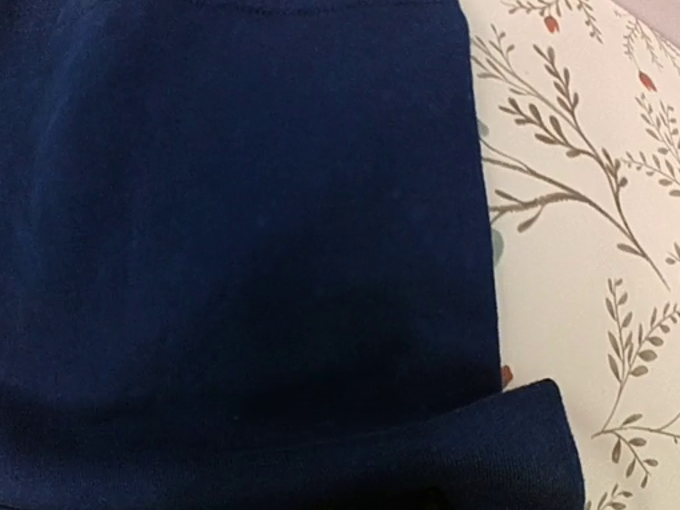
Next, the distance between the surface at (610, 197) and the surface at (490, 318).
a: 6 centimeters
b: 4 centimeters
c: 9 centimeters
d: 13 centimeters
Answer: a
how much further is the surface at (594, 241) than the surface at (86, 326) from the cam
a: 6 centimeters
b: 3 centimeters
Answer: b
Which sits in front relative to the camera, the surface at (74, 426) or the surface at (635, 171)?
a: the surface at (635, 171)
b: the surface at (74, 426)
Answer: b
Estimate depth: the surface at (490, 318).
a: 20 centimeters
b: 10 centimeters
c: 37 centimeters
Answer: b
